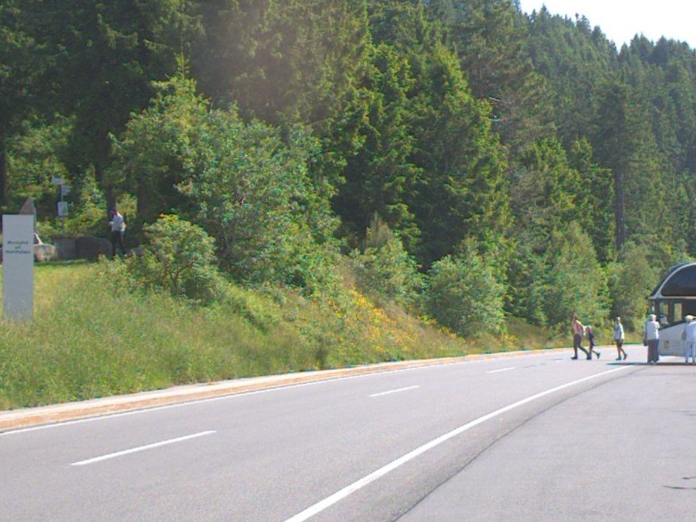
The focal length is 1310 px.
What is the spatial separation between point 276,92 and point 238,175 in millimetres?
10826

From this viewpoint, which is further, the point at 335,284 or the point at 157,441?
the point at 335,284

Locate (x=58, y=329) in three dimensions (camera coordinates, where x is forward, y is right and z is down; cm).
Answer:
(3050, -653, 149)

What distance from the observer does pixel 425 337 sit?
5754 cm

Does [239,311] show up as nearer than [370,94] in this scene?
Yes

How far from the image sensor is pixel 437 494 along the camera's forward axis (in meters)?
10.7

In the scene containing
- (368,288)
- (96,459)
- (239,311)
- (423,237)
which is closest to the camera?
(96,459)

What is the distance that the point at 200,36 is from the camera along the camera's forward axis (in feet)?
171

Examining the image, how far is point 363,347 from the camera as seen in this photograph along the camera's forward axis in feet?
154

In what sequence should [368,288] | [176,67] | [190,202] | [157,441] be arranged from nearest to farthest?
[157,441]
[190,202]
[176,67]
[368,288]

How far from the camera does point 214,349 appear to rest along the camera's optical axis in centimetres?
3576

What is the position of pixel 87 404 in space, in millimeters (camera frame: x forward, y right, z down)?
(24974, -4833, 2562)

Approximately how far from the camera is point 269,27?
53.3 m

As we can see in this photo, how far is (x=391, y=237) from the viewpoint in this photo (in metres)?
62.1

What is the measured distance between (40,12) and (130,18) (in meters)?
3.98

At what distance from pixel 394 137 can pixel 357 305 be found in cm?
1818

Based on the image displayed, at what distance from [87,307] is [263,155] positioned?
13.4 metres

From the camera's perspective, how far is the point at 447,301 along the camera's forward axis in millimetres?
71265

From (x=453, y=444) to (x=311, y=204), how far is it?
124ft

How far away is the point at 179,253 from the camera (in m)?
39.1

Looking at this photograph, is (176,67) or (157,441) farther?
(176,67)

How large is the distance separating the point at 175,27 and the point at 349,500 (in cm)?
4208

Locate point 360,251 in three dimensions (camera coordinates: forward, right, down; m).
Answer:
(62.15, 0.62, -0.43)
